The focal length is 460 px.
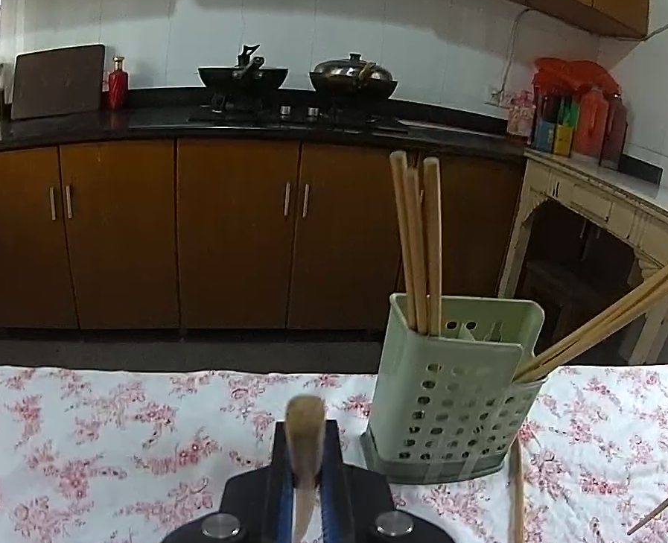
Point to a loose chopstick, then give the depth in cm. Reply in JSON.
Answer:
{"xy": [517, 502], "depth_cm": 32.8}

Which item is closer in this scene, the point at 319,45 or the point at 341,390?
the point at 341,390

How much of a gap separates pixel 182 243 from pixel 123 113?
1.938 feet

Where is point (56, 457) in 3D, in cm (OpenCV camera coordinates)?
(-23.1, 14.9, 30.6)

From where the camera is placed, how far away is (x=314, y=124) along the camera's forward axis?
1411mm

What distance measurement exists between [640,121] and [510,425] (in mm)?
2066

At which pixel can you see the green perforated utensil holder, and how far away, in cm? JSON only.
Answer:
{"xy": [450, 413], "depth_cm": 31.4}

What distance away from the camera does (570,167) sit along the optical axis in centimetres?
120.6

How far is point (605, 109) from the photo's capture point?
1651 millimetres

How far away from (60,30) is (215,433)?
192.5 cm

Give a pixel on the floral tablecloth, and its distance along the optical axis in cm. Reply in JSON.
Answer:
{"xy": [25, 480], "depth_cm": 27.6}

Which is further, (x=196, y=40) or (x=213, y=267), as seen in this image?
(x=196, y=40)

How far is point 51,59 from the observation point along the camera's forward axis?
1480 millimetres

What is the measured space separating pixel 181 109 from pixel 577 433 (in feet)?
5.434

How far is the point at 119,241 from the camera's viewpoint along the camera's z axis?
136.2 cm

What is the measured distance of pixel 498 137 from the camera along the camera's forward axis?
6.436 feet

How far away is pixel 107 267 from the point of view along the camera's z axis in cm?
138.8

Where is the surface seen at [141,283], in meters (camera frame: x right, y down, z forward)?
(-0.643, 0.030, 1.438)

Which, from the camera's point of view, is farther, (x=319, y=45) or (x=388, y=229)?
(x=319, y=45)

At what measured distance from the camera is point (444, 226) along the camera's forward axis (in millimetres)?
1558
